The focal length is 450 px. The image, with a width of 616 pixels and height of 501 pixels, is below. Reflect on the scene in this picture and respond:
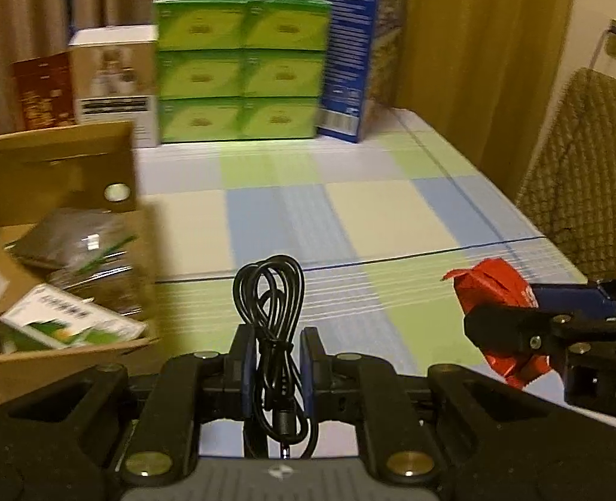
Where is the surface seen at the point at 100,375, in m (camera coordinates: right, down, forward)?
(-0.045, 0.028, 0.087)

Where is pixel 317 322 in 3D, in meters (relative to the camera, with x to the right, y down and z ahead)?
(0.010, 0.072, 0.444)

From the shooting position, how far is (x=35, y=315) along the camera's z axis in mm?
310

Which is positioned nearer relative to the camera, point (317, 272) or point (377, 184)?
point (317, 272)

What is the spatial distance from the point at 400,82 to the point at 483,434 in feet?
3.043

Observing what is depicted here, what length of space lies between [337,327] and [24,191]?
1.326 ft

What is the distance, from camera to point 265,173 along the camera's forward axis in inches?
25.82

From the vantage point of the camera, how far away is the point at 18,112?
557mm

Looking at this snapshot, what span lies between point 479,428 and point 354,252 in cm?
46.8

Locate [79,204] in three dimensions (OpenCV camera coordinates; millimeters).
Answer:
(-284, -55, 504)

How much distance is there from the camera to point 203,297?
17.78 inches

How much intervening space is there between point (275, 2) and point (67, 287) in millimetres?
489

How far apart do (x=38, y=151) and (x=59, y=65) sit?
20.6 cm

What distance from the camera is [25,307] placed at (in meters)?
0.312

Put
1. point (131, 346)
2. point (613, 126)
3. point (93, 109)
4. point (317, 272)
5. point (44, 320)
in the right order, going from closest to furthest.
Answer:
1. point (131, 346)
2. point (44, 320)
3. point (317, 272)
4. point (93, 109)
5. point (613, 126)

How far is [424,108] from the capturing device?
952 mm

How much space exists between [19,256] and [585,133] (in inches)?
44.42

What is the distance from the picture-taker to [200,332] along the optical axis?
41.6 cm

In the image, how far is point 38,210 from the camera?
1.602ft

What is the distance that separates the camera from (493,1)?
82.2 centimetres

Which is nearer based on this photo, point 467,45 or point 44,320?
point 44,320

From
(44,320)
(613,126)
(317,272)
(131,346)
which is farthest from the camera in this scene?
(613,126)

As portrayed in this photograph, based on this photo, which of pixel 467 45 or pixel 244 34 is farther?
pixel 467 45
